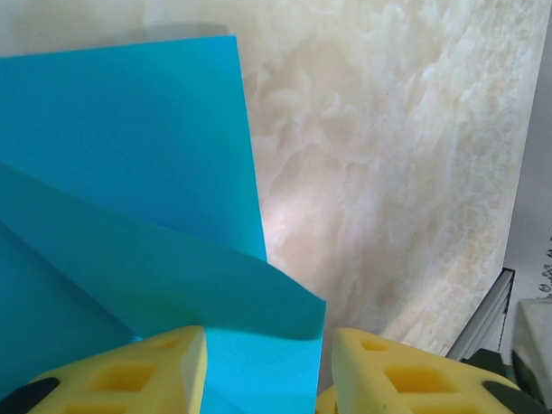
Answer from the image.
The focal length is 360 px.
Q1. Report the point-to-point distance between the point at (509, 96) and the paper at (120, 174).
A1. Around 0.371 m.

Q2. Give an estimate of the distance between the point at (300, 208) and the point at (232, 95).
A2. Around 0.054 m.

Q3. Camera-to-paper at (120, 174) range?
A3. Around 0.087 m.

Q4. Looking at this photo, what's the depth of the point at (204, 80)?
A4. Around 0.097 m.

